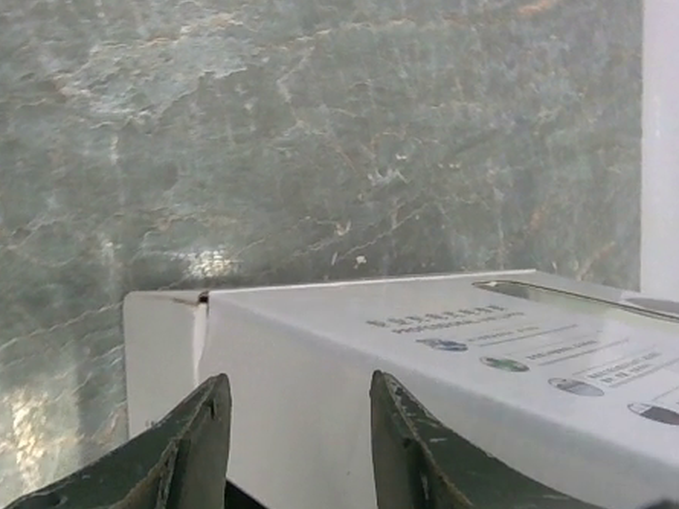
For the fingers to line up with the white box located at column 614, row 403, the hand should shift 2.7 inches to the right.
